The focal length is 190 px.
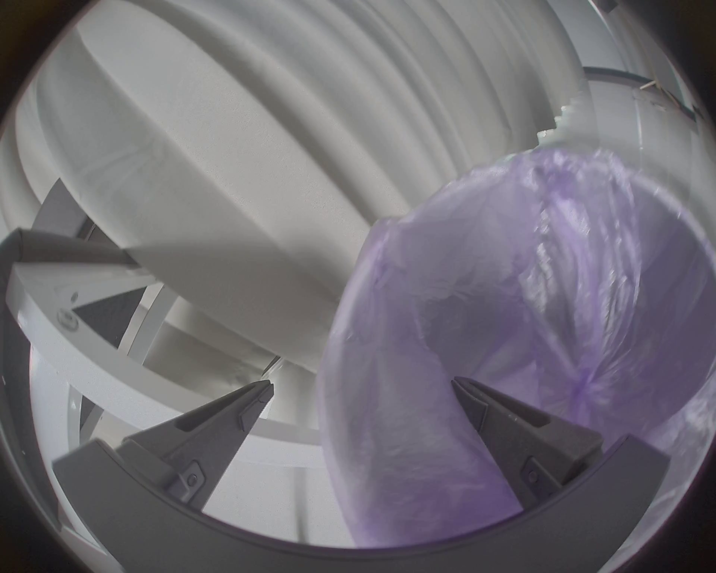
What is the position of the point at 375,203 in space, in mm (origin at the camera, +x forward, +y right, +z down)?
(316, 32, -142)

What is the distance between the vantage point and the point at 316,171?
0.21 metres

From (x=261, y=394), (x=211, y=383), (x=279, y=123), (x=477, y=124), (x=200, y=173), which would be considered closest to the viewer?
(x=261, y=394)

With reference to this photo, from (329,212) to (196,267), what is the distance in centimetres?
19.9

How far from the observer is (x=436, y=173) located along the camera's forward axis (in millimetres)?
281

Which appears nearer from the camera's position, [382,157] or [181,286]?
[181,286]

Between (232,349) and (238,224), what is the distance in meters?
0.37

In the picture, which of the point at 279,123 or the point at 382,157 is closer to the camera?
the point at 279,123

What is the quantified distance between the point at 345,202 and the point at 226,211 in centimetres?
18.2

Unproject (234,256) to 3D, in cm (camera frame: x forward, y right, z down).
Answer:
(25.7, -18.3, -4.4)

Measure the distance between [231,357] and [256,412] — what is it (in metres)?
0.52

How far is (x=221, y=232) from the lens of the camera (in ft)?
0.79

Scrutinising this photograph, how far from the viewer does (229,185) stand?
227 millimetres

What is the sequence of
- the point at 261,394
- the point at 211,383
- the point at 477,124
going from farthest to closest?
the point at 211,383, the point at 477,124, the point at 261,394

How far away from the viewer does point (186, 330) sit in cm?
38.4

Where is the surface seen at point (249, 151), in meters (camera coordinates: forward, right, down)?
(0.190, -0.134, -0.168)

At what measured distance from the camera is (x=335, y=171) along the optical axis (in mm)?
258

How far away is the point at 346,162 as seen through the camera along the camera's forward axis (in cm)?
26.9

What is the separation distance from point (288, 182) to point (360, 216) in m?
0.10

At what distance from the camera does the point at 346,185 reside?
0.27 m

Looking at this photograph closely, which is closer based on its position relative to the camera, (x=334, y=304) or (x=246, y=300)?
(x=246, y=300)

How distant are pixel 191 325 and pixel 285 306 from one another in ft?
1.02

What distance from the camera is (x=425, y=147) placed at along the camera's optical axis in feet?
0.85
